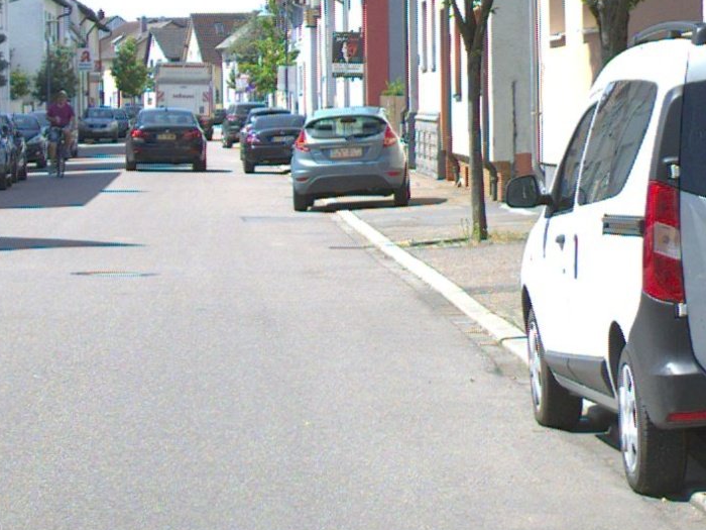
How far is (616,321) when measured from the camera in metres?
14.3

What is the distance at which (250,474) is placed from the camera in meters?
14.2

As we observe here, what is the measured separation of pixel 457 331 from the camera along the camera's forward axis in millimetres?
22694

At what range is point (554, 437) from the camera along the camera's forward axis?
52.2 feet

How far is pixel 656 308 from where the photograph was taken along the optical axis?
1328 cm

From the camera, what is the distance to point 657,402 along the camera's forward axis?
1362cm
